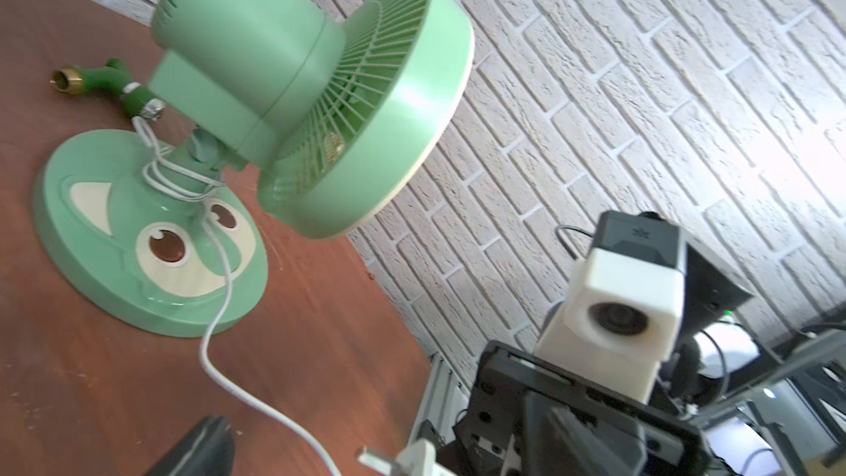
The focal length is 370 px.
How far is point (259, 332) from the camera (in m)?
0.371
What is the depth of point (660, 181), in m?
0.610
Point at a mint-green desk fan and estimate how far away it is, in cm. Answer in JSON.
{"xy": [320, 100], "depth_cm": 27.2}
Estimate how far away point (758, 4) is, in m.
0.555
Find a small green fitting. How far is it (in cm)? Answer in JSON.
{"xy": [109, 79], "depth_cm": 38.3}
